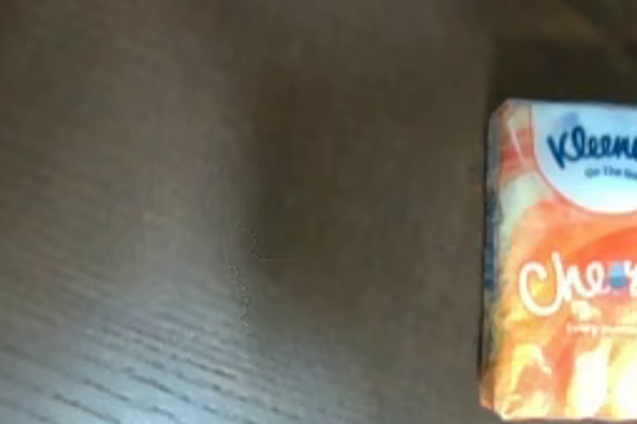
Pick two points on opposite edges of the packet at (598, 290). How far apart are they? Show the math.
Actual size: about 7.2 cm
Endpoints: (594, 418), (604, 107)
Size in pixels = sqrt((604 - 594)^2 + (418 - 107)^2) = 311 px
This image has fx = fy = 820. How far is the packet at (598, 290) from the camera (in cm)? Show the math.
Distance = focal length * actual size / size in pixels = 820 * 7.2 / 311 = 19.0 cm
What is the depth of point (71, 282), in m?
0.200
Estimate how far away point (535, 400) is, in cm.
18.8
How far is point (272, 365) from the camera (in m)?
0.208
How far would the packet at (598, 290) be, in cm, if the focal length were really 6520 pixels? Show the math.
Distance = focal length * actual size / size in pixels = 6520 * 7.2 / 311 = 150.9 cm
